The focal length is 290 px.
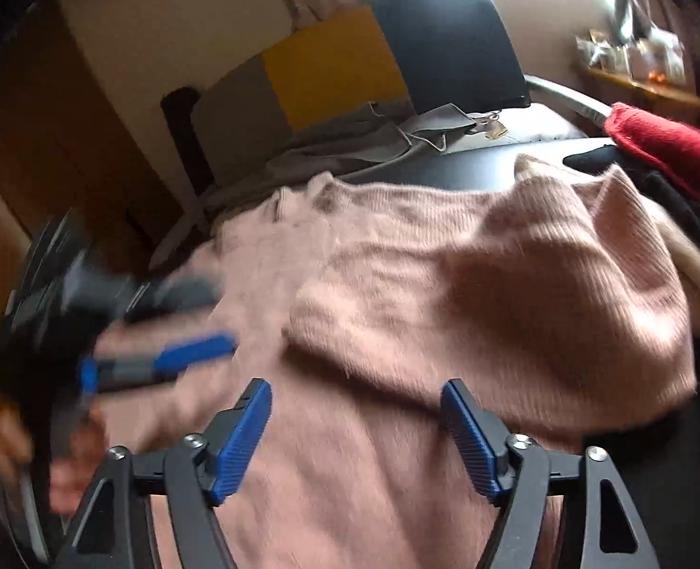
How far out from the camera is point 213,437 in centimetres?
7.1

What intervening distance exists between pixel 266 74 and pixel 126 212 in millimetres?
816

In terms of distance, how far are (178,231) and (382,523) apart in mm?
859

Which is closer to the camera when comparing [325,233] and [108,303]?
[108,303]

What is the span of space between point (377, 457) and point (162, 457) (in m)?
0.093

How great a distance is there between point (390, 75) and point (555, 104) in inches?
17.65

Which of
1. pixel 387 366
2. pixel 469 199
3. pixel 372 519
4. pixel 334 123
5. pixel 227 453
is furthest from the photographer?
pixel 334 123

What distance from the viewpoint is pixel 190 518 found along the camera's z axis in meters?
0.039

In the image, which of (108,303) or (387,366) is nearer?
(108,303)

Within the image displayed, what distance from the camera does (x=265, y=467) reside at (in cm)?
12.8

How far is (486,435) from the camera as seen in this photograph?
0.239 ft

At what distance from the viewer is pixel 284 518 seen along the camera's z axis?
4.09 inches

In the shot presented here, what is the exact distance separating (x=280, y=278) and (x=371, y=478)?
17.9 cm

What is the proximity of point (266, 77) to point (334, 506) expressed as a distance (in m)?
0.954

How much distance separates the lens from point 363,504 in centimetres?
10.0

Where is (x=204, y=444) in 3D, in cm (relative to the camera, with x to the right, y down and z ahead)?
(-4.2, 4.6, 6.7)

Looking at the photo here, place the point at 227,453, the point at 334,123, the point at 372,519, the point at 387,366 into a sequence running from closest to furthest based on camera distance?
the point at 227,453 < the point at 372,519 < the point at 387,366 < the point at 334,123

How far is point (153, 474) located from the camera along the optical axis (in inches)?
2.11

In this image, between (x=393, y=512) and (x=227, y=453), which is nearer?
(x=227, y=453)

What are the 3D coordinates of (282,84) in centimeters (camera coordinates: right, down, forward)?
(-20.1, -59.2, 68.8)

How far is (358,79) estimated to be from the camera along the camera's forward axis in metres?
0.660

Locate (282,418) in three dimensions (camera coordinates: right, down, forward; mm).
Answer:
(-38, 74, 147)

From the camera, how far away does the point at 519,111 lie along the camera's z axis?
0.526m
